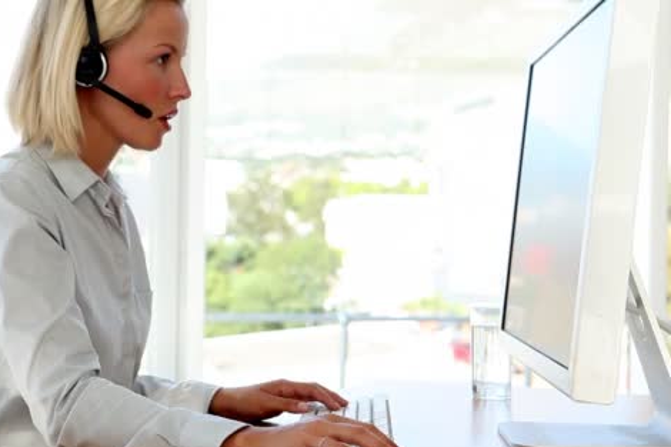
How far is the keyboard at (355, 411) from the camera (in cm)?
121.6
